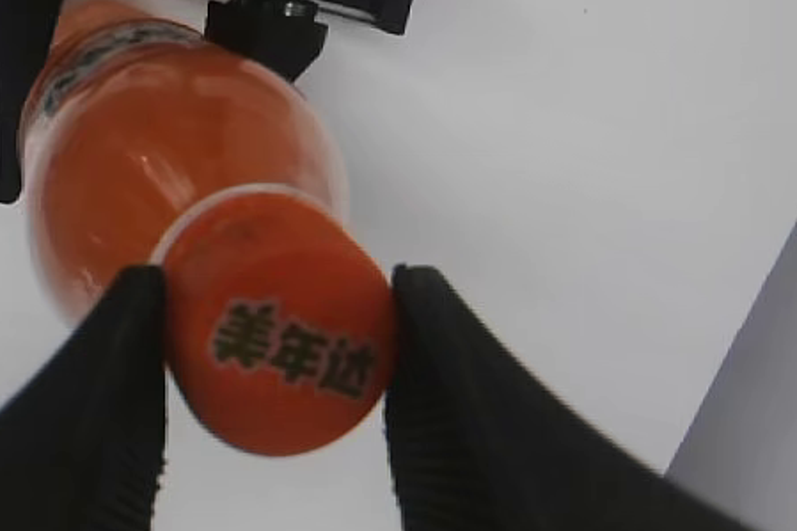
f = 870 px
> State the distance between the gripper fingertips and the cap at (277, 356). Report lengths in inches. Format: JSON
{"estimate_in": 0.6}
